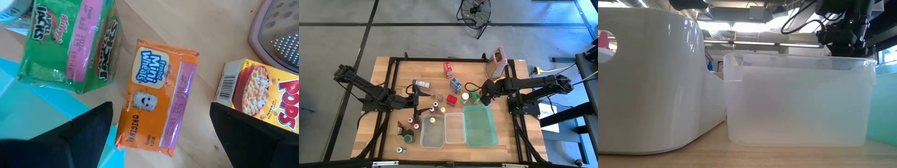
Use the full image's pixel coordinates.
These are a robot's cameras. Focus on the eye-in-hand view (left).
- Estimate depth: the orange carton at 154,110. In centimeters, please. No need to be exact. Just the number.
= 9
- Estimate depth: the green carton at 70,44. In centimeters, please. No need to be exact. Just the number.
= 9
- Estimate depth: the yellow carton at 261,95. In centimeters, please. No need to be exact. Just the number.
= 18
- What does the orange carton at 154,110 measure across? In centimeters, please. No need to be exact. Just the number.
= 4
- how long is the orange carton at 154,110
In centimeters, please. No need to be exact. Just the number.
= 6
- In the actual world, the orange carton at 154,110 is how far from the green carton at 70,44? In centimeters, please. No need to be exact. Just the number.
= 6
